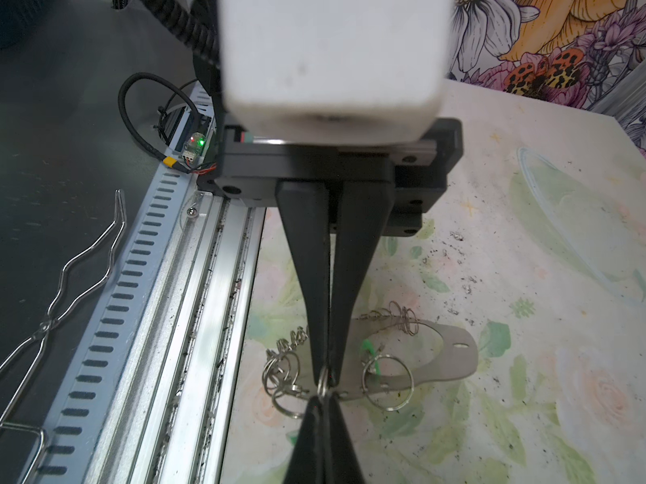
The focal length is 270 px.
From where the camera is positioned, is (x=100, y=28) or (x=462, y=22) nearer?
(x=100, y=28)

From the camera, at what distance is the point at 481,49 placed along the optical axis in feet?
1.880

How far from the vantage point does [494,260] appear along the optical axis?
342 mm

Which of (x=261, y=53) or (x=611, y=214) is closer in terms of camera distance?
(x=261, y=53)

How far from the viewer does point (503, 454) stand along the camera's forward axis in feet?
0.760

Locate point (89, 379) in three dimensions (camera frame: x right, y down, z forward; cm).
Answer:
(-18.5, 10.2, 20.9)

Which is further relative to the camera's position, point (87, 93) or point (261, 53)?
point (87, 93)

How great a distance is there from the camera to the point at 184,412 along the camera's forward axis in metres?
0.211

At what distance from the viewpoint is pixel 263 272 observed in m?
0.281

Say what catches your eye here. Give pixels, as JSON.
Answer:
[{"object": "key ring", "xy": [410, 382]}]

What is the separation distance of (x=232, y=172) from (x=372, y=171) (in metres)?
0.054

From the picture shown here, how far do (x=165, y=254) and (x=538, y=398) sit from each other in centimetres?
39.5

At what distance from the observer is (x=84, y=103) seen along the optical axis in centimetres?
35.3

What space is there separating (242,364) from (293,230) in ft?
0.576

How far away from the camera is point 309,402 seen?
8.6 centimetres

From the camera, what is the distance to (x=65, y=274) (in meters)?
0.244

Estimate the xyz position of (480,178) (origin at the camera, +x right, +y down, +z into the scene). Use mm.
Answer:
(241, -91, 419)

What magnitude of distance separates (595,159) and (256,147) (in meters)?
0.669
